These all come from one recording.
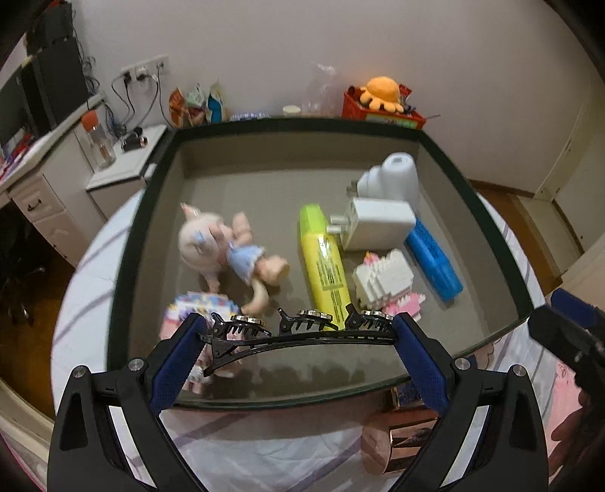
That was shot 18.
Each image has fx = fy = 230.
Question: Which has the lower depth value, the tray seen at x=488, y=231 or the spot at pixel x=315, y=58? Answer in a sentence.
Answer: Measured from the camera, the closer of the tray seen at x=488, y=231 and the spot at pixel x=315, y=58 is the tray seen at x=488, y=231.

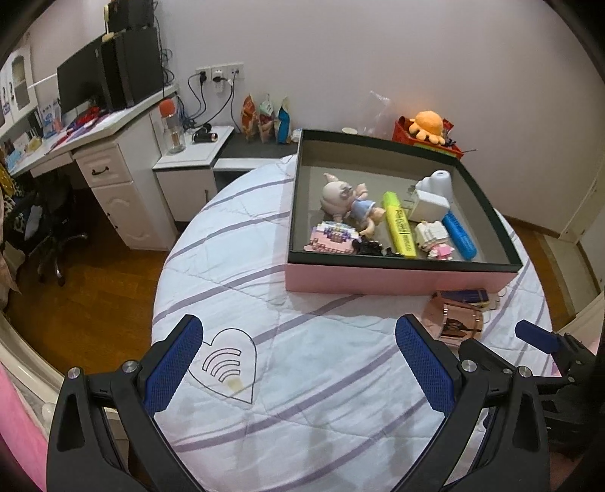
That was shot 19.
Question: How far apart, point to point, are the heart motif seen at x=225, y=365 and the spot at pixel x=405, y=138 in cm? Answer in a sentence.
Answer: distance from the heart motif seen at x=225, y=365 to the spot at pixel x=405, y=138 is roughly 109.7 cm

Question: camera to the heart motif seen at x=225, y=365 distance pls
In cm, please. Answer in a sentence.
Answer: In this image, the depth of the heart motif seen at x=225, y=365 is roughly 17.1 cm.

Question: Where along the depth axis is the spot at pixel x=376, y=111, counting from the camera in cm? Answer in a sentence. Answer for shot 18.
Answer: The estimated depth of the spot at pixel x=376, y=111 from the camera is 76.1 cm.

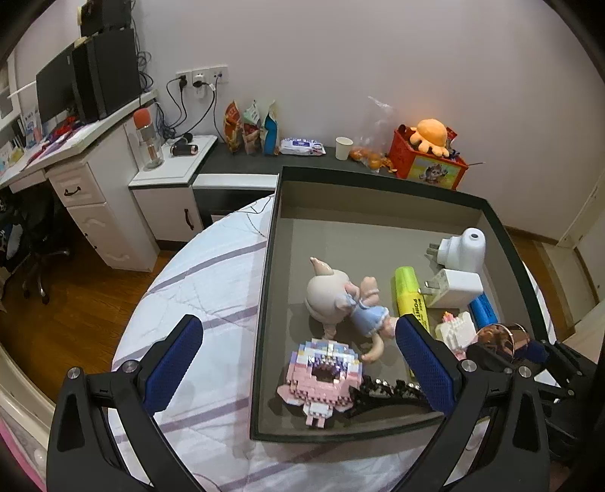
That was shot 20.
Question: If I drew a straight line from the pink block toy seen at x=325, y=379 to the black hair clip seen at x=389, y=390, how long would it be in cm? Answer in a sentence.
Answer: The real-world distance between the pink block toy seen at x=325, y=379 and the black hair clip seen at x=389, y=390 is approximately 4.5 cm.

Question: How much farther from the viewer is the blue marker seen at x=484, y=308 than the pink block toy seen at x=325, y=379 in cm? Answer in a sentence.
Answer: The depth gap between the pink block toy seen at x=325, y=379 and the farther blue marker seen at x=484, y=308 is 4.0 cm.

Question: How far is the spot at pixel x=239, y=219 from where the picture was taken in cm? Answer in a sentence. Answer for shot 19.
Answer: The picture puts the spot at pixel x=239, y=219 at a depth of 27.4 cm.

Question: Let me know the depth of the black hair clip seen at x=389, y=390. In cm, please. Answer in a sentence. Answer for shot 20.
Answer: The range from the camera to the black hair clip seen at x=389, y=390 is 12.7 cm.

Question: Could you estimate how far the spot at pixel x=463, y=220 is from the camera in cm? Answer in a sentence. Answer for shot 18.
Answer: From where the picture was taken, the spot at pixel x=463, y=220 is about 18.5 cm away.

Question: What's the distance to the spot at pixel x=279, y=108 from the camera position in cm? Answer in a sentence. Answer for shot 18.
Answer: From where the picture was taken, the spot at pixel x=279, y=108 is about 91.9 cm away.

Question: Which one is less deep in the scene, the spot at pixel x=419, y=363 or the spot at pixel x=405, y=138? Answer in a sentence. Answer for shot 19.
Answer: Between the spot at pixel x=419, y=363 and the spot at pixel x=405, y=138, the lens is nearest to the spot at pixel x=419, y=363.

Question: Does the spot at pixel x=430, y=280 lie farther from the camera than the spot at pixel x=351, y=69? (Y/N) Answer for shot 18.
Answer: N

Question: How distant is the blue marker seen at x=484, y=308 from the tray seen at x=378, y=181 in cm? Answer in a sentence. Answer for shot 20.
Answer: The segment joining the tray seen at x=378, y=181 and the blue marker seen at x=484, y=308 has a length of 18.3 cm.

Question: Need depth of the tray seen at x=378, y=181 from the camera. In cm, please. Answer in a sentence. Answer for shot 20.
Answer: The range from the camera to the tray seen at x=378, y=181 is 23.8 cm.

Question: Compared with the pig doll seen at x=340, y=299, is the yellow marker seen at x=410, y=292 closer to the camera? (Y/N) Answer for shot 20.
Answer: N

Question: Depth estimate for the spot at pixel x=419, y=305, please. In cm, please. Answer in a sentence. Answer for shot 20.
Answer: The distance from the camera to the spot at pixel x=419, y=305 comes out to 18.3 cm.

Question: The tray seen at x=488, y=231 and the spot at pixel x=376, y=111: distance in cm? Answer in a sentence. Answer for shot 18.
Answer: The direct distance between the tray seen at x=488, y=231 and the spot at pixel x=376, y=111 works out to 81.4 cm.

